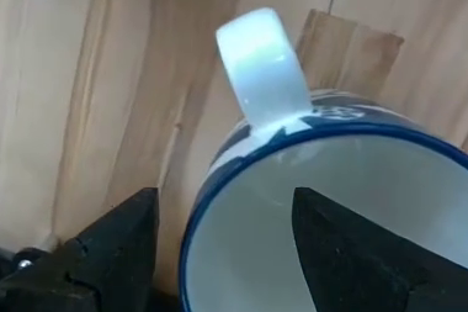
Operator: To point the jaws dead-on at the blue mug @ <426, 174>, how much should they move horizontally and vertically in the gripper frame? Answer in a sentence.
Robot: The sideways and vertical offset from the gripper's axis to the blue mug @ <426, 174> is 5.4 centimetres to the right and 0.8 centimetres up.
